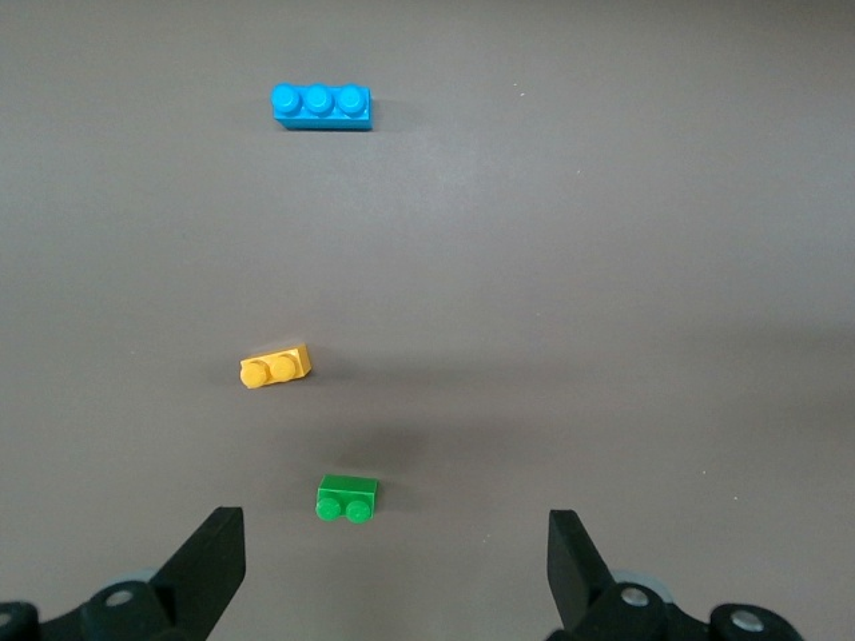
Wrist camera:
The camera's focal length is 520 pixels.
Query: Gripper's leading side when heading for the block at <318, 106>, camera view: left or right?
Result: left
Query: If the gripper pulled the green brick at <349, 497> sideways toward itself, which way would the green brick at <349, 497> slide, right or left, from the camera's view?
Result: right
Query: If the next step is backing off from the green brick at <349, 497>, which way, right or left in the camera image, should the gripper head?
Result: right
